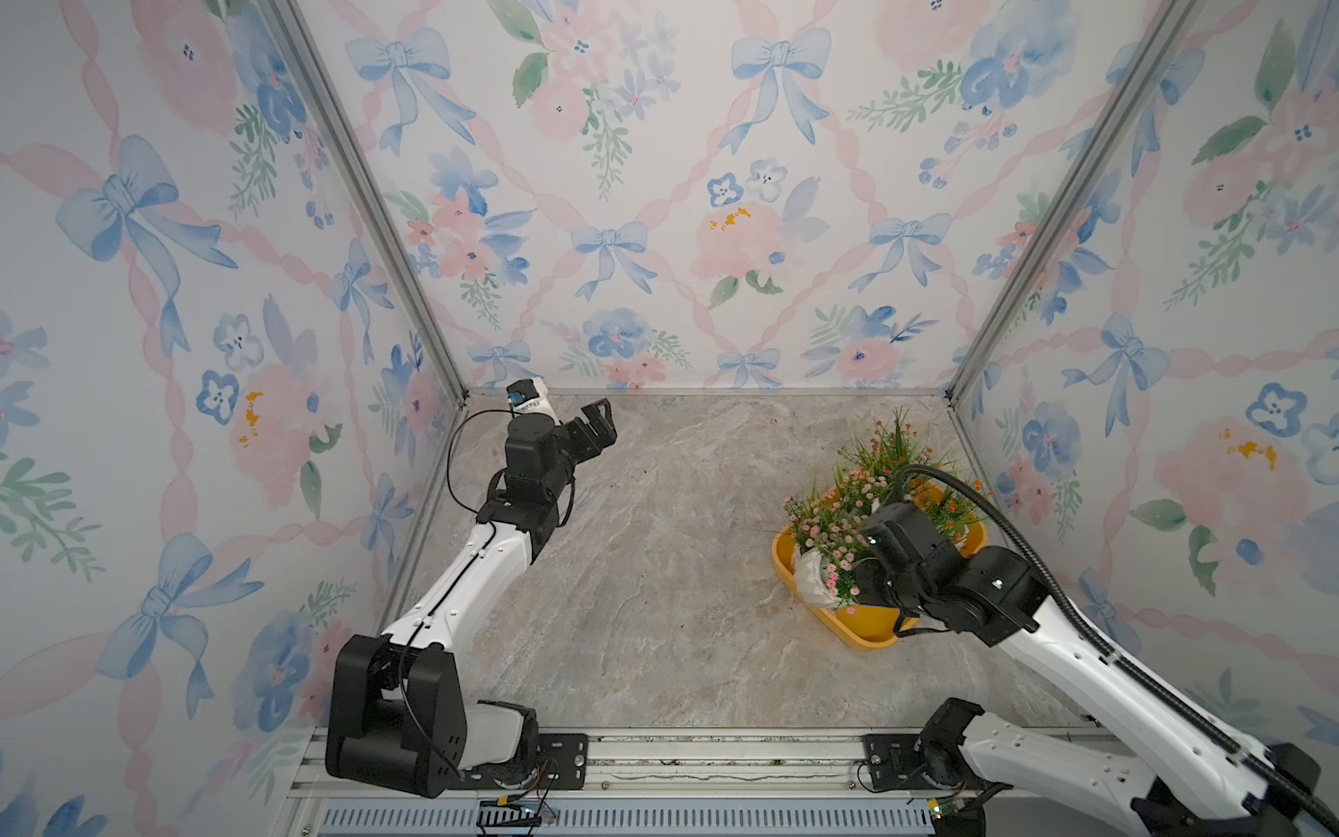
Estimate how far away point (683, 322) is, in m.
1.118
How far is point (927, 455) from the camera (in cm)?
92.4
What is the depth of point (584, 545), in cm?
97.7
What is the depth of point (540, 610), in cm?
90.2
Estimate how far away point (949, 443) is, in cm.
114.0
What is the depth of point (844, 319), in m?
1.115
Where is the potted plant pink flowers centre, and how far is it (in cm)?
(839, 505), 83.9 cm
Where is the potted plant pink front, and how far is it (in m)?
(822, 563), 0.728 m
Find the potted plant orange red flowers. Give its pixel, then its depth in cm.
(956, 517), 87.4 cm
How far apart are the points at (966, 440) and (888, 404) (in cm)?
19.2
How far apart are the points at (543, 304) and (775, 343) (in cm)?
50.5
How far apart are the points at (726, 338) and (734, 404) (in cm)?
15.3
